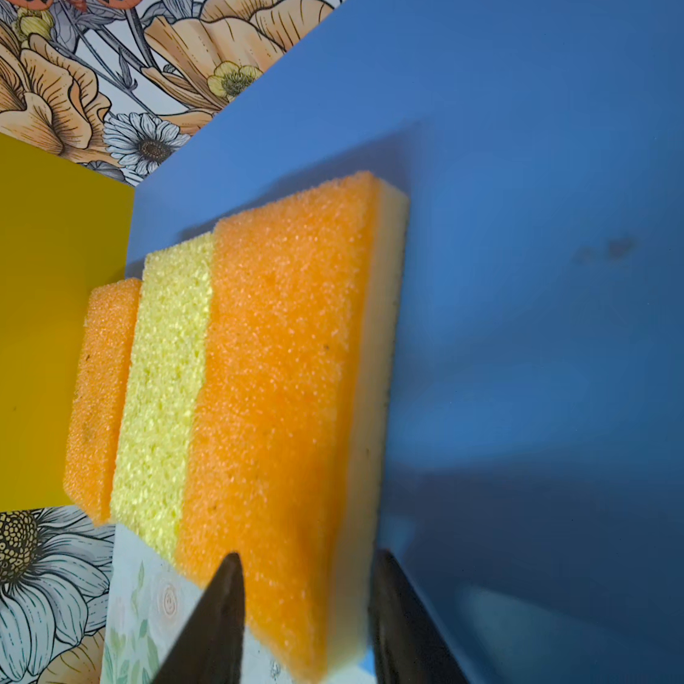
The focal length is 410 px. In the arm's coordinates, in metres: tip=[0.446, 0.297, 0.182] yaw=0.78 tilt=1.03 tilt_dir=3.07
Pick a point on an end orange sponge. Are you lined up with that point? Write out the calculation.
End orange sponge: at (283, 397)
Going straight down, the gripper lands at: (313, 571)
Error right in the image ~ -0.011 m
Error up in the image ~ 0.039 m
Image right, in the arm's axes = (cos(yaw), sin(yaw)) = (cos(0.78), sin(0.78)) = (0.711, 0.703)
Image up, in the arm's axes = (-sin(yaw), cos(yaw)) = (-0.703, 0.711)
Move = error right * image right + error up * image up = -0.011 * (0.711, 0.703) + 0.039 * (-0.703, 0.711) = (-0.035, 0.020) m
New position = tip + move = (0.446, 0.297) + (-0.035, 0.020) = (0.411, 0.317) m
Length of the move = sqrt((-0.035)**2 + 0.020**2) = 0.040 m
Lined up (within 0.02 m)? 0.040 >= 0.02, so no
